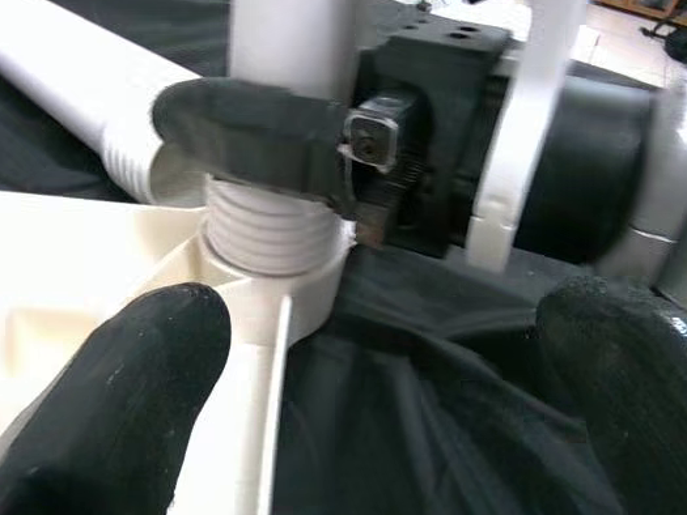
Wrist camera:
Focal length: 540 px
deeper of the point at (647, 203) and the point at (49, 263) = point at (49, 263)
sensor-to-point at (622, 109) distance (cm) = 12.0
the point at (140, 137) range from camera (cm) = 21.2
distance the point at (80, 209) to the point at (622, 109) (cm) = 16.6
measured depth of the point at (229, 147) (cm) = 13.6
lens-to-point at (139, 224) distance (cm) = 18.7
